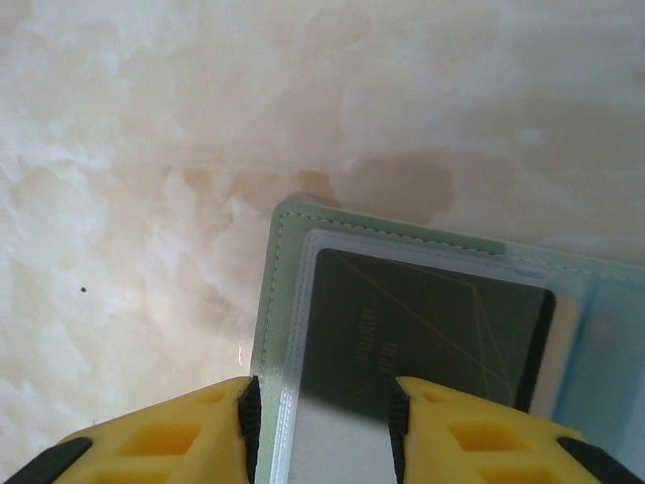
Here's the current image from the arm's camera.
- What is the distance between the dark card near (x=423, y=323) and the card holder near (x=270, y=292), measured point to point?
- ~1.7 inches
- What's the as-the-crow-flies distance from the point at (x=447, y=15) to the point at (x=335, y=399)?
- ~4.0 inches
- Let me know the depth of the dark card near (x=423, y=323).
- ~3.8 inches
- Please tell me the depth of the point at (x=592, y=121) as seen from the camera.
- ~3.2 inches
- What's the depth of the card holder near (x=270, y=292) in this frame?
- ~4.5 inches
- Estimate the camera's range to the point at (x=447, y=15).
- ~3.5 inches
